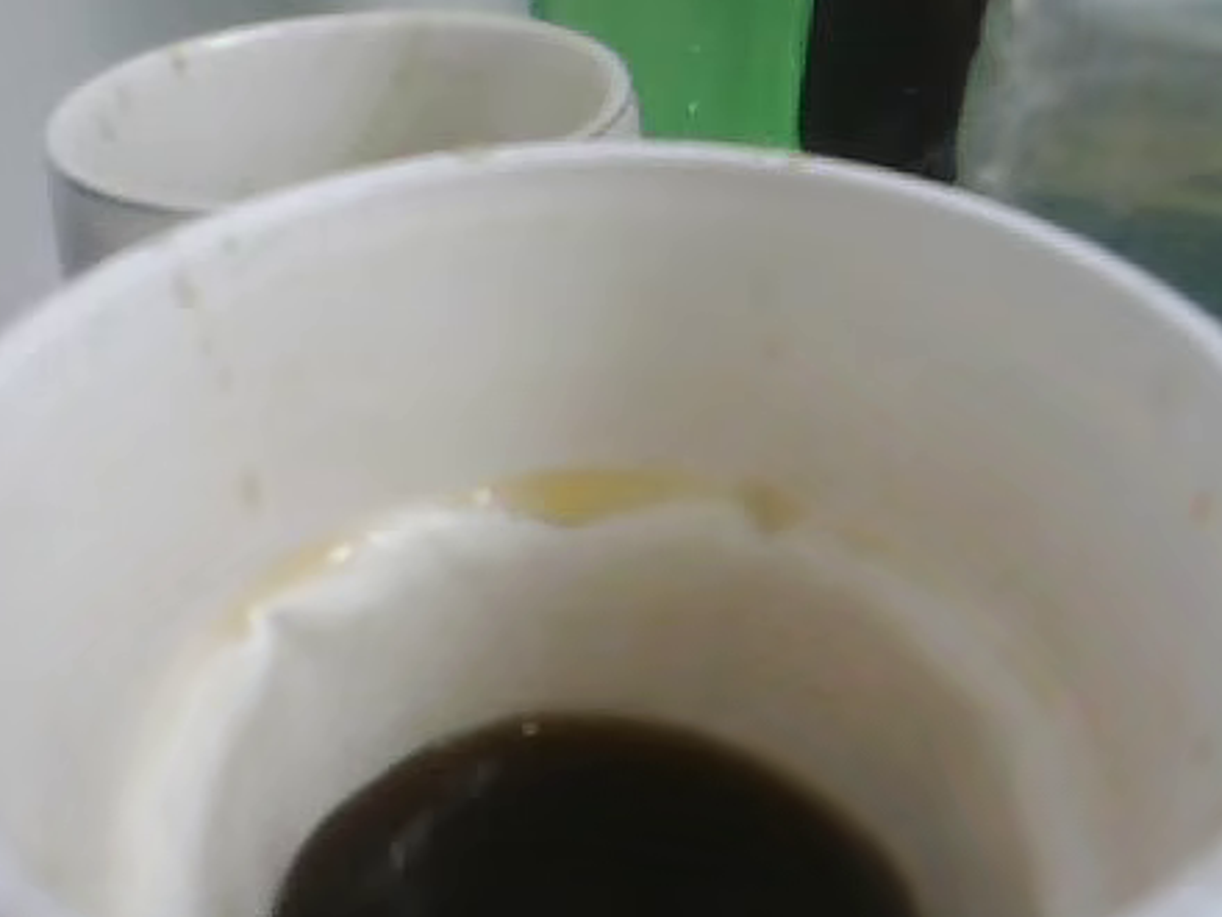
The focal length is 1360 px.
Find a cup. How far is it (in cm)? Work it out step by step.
Pixel: (223, 118)
Edge pixels: (52, 176), (594, 42)
Size in the image = √((594 − 52)² + (176 − 42)²) = 558 px
Real size ≈ 8.2 cm
Depth = focal length × real size / size in the image = 1360 × 8.2 / 558 = 20.0 cm
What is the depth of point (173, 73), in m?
0.21
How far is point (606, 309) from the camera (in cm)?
10.6
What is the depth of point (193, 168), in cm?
21.4
